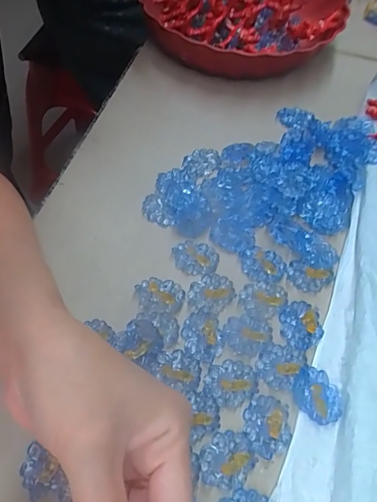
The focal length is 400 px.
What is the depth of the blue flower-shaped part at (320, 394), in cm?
27.6
